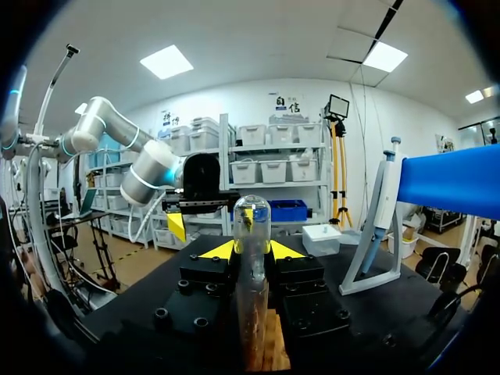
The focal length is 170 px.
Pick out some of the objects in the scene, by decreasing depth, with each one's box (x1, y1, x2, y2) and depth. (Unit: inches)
white storage bin: [108, 195, 128, 210], 86.5 in
white storage bin: [109, 216, 124, 233], 85.9 in
white storage bin: [105, 173, 123, 187], 84.5 in
white storage bin: [197, 209, 221, 219], 77.2 in
white storage bin: [154, 229, 175, 245], 76.9 in
white plastic box: [168, 126, 191, 154], 76.5 in
white storage bin: [189, 127, 219, 152], 73.9 in
white storage bin: [240, 125, 266, 145], 70.7 in
white storage bin: [269, 125, 294, 145], 70.5 in
white metal shelf: [229, 143, 325, 152], 70.4 in
white storage bin: [230, 161, 258, 184], 69.3 in
white storage bin: [296, 123, 321, 145], 67.7 in
white storage bin: [259, 160, 288, 183], 67.2 in
blue plastic bin: [269, 200, 307, 222], 67.0 in
white storage bin: [291, 158, 317, 182], 66.3 in
white plastic box: [302, 224, 341, 256], 17.3 in

